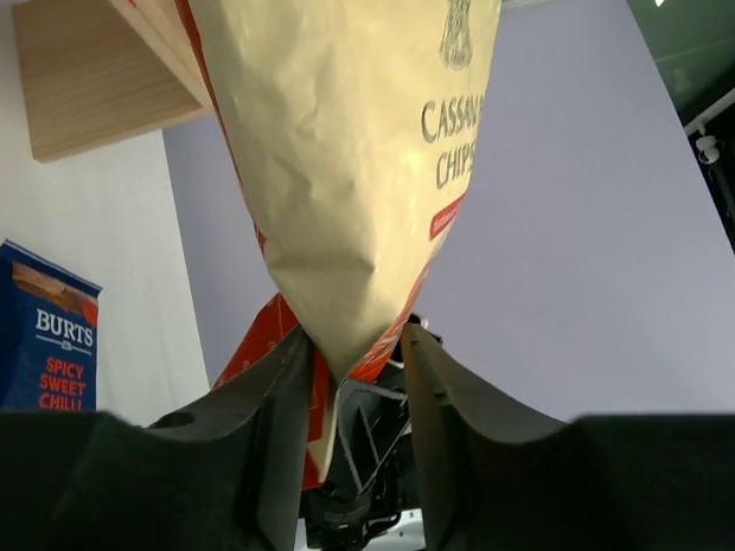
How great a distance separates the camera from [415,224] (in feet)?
0.419

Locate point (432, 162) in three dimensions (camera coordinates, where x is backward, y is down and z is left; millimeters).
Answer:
(-126, -31, -18)

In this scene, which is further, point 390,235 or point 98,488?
point 390,235

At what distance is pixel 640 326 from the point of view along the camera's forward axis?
0.800 m

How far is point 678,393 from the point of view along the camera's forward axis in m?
0.780

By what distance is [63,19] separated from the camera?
0.527 meters

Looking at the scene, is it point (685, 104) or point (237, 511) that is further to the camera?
point (685, 104)

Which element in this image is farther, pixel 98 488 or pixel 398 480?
pixel 398 480

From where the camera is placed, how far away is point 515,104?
878 mm

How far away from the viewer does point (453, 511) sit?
7.6 cm

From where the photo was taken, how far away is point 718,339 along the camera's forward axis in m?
0.787

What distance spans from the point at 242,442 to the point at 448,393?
4.2cm

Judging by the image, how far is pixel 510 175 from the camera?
85.8cm

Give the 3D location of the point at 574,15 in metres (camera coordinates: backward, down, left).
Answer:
(-0.894, -0.507, -0.404)

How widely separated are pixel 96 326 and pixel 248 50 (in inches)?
20.14

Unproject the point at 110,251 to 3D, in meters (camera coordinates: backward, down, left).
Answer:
(-0.605, -0.031, 0.338)

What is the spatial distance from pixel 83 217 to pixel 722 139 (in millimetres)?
2563

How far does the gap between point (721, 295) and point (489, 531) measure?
94.9 centimetres

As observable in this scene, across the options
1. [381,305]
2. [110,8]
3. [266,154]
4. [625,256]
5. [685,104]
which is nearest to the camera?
[266,154]

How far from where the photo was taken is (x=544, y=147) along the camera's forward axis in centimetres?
86.0

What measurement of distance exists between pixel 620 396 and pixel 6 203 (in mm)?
904

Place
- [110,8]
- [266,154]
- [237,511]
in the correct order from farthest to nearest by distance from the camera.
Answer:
1. [110,8]
2. [266,154]
3. [237,511]

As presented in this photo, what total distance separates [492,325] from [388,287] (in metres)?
0.738
